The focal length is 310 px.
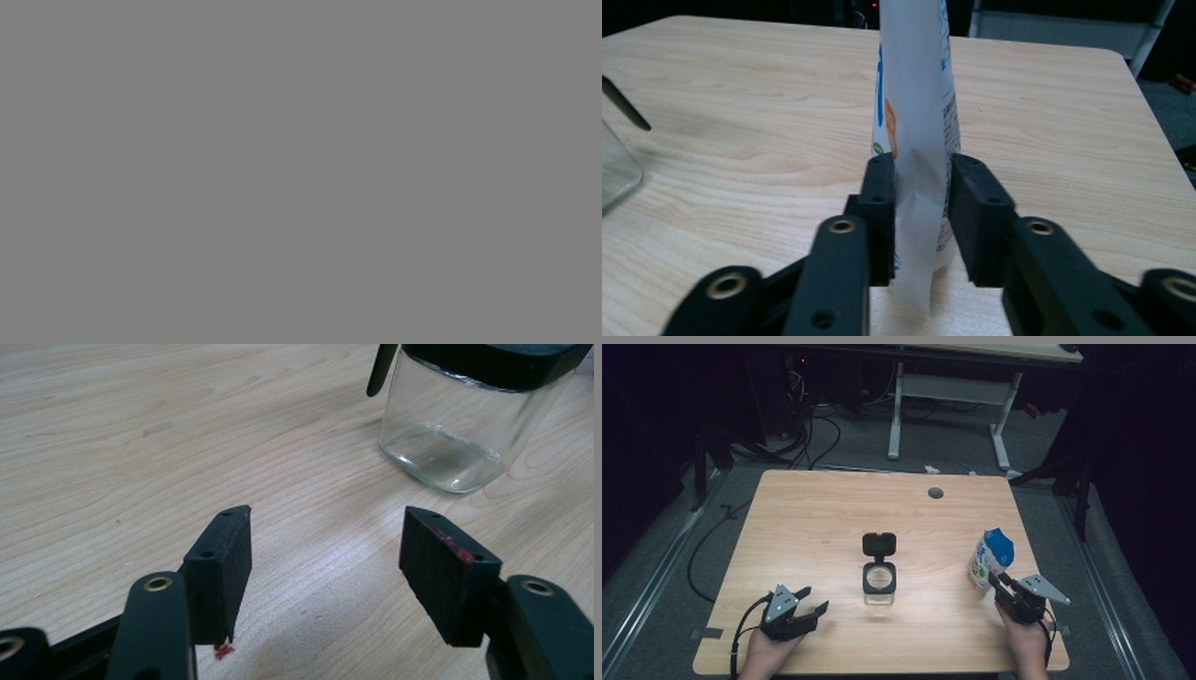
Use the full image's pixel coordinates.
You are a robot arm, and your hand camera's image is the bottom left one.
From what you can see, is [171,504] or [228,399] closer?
[171,504]

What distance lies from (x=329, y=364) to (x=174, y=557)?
10.34 inches

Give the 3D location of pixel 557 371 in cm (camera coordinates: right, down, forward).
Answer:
(11.4, -6.2, 13.2)

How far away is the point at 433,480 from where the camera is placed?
0.598 ft

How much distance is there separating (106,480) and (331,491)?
0.14 metres

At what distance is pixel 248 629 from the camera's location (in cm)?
12.4

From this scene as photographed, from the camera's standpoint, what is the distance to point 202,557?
0.225 ft

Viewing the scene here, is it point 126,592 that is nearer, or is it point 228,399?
point 126,592

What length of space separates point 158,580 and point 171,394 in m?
0.24

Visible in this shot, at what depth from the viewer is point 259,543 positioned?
15.5cm

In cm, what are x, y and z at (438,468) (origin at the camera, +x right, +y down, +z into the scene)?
(8.2, -2.6, 17.7)

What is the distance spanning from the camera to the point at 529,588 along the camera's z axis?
2.44 inches

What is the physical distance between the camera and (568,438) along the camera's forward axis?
0.23 meters

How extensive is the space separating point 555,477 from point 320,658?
0.636ft

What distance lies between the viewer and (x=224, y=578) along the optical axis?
0.07 metres

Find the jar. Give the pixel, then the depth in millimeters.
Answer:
(454,422), 158 millimeters

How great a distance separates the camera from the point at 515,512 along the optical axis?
17.3 cm
